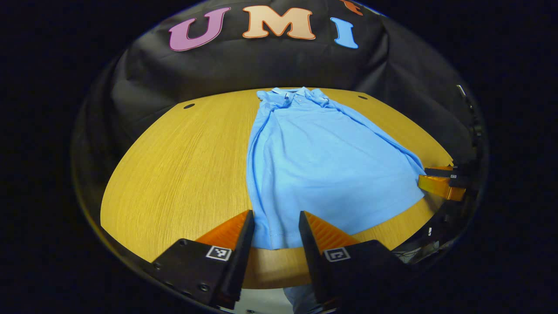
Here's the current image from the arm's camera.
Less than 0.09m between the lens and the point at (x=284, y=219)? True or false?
False
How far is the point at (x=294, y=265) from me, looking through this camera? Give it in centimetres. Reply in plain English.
From the viewpoint of this photo, the point at (x=294, y=265) is 10cm away.
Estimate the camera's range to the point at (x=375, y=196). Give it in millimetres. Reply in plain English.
The point at (x=375, y=196) sits 155mm from the camera.
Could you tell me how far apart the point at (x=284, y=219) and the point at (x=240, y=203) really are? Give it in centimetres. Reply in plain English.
The point at (x=284, y=219) and the point at (x=240, y=203) sit about 6cm from each other.
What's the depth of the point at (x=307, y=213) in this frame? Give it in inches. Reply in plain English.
The camera sees the point at (x=307, y=213) at a depth of 5in.
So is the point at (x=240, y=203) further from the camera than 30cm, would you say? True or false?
False
